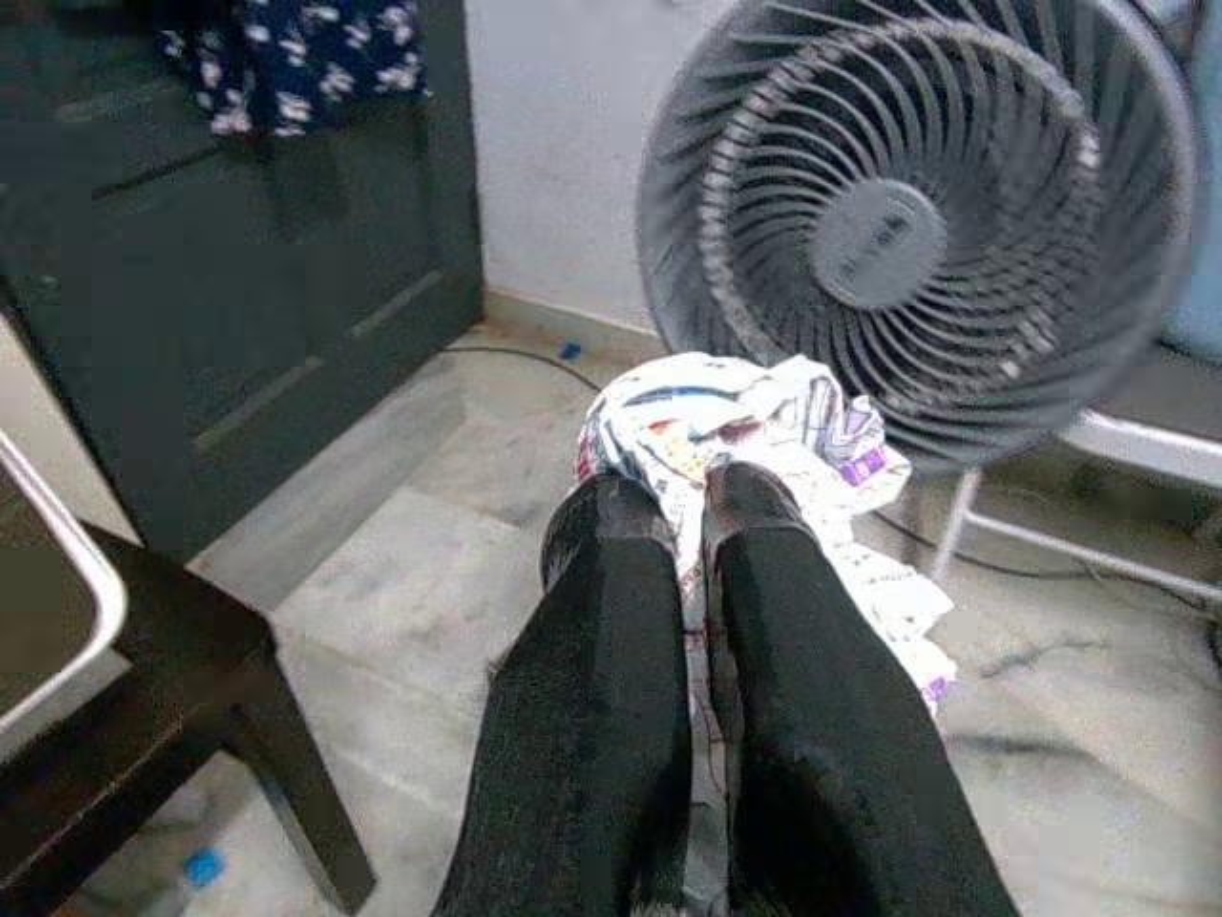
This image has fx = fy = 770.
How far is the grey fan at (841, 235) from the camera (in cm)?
35.4
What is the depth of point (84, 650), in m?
0.375
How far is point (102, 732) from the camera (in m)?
0.448
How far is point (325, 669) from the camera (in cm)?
95.0
